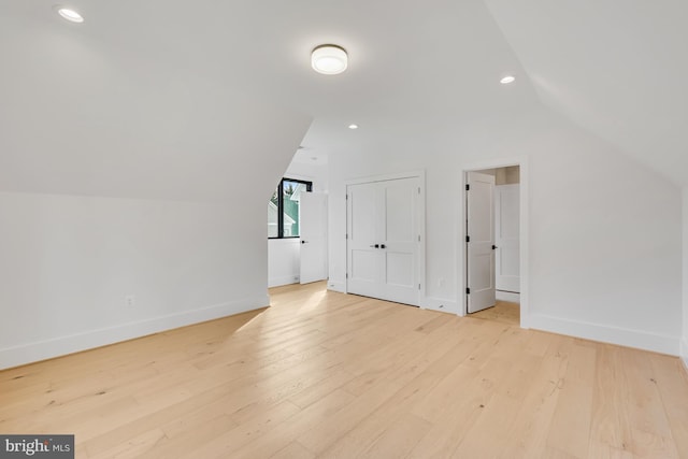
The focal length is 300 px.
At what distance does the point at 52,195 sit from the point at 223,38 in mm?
2293

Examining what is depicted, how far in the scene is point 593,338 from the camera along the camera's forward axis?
308 centimetres

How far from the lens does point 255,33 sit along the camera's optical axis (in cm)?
204

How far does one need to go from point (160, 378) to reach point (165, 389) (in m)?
0.21

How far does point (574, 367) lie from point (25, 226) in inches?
198

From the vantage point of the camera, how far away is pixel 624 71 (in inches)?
55.7

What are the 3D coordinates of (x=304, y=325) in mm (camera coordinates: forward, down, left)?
(3637, 1175, 482)

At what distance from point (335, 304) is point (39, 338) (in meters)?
3.25

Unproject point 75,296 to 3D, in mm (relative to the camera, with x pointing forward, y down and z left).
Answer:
(2930, 659, 2653)

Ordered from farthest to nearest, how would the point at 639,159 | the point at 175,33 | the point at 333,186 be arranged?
1. the point at 333,186
2. the point at 639,159
3. the point at 175,33

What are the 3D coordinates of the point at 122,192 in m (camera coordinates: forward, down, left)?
(3.17, -0.39, 2.38)

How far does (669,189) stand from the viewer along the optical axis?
108 inches

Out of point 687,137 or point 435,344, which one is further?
point 435,344

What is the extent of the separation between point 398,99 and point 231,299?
3.33 meters

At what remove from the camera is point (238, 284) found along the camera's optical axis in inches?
165

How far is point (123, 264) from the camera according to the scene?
3.22 metres

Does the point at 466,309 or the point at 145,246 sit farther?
the point at 466,309

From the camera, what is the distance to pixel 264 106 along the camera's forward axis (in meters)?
3.16

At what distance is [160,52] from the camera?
86.4 inches

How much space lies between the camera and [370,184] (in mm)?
4914

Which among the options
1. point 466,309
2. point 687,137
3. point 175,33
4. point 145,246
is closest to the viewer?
point 687,137

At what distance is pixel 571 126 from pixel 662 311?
6.54ft

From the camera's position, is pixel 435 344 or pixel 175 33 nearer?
pixel 175 33
